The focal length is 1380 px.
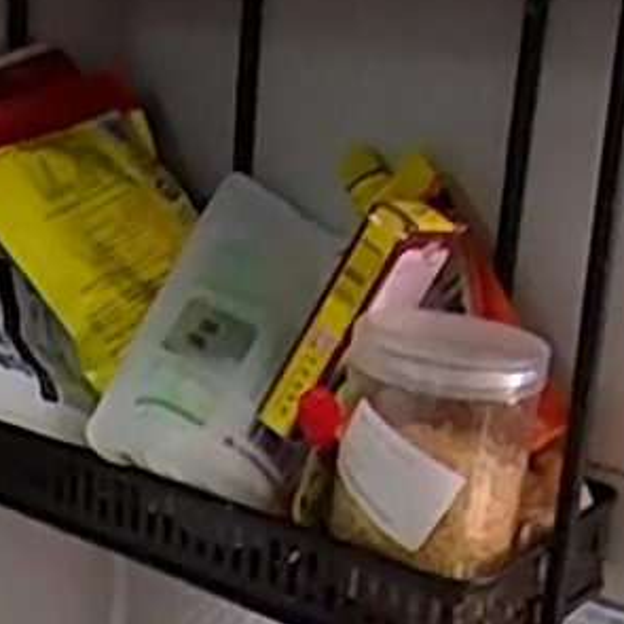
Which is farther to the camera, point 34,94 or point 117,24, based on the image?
point 117,24

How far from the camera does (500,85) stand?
0.75m

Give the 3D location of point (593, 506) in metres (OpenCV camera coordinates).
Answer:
(0.150, 0.104, 0.747)

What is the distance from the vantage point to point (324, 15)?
0.80 m

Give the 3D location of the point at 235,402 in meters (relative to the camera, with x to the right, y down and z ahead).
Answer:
(-0.040, 0.047, 0.718)

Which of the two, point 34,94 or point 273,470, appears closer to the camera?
point 273,470

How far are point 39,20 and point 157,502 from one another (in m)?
0.38

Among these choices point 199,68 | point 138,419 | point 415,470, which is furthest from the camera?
point 199,68

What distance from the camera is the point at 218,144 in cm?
87.5

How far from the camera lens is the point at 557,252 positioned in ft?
2.43

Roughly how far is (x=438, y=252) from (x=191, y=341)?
0.468 ft

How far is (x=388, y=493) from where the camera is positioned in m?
0.64

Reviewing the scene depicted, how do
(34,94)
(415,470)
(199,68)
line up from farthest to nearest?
(199,68)
(34,94)
(415,470)

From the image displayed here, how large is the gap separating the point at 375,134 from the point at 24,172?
0.669 ft

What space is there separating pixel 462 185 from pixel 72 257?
0.22 metres

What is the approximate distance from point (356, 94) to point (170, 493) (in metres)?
0.26

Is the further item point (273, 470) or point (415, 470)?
point (273, 470)

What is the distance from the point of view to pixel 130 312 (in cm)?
75.0

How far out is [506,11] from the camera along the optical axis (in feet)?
2.41

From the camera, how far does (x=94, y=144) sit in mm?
795

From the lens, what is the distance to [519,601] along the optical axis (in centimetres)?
67.1

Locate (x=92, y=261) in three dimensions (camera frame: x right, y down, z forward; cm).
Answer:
(-12.1, -2.8, 75.9)

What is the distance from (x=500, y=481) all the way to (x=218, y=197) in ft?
0.85
